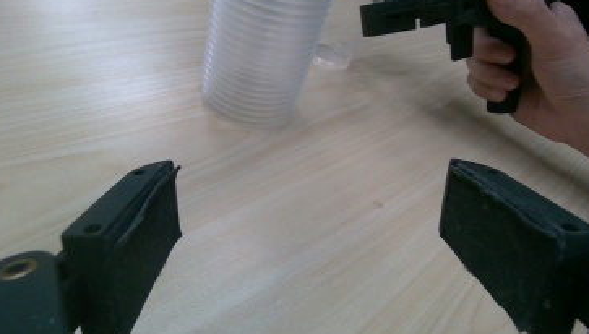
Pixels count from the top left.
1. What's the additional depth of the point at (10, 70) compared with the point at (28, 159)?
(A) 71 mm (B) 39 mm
(B) 39 mm
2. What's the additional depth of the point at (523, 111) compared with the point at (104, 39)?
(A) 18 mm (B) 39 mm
(B) 39 mm
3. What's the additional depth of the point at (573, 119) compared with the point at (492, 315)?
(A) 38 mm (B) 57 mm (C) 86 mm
(C) 86 mm
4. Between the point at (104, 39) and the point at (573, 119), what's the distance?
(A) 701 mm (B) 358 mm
(B) 358 mm
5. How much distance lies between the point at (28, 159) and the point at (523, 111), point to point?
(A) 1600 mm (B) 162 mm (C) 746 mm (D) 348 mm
(D) 348 mm
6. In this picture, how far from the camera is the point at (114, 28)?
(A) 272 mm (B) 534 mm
(A) 272 mm
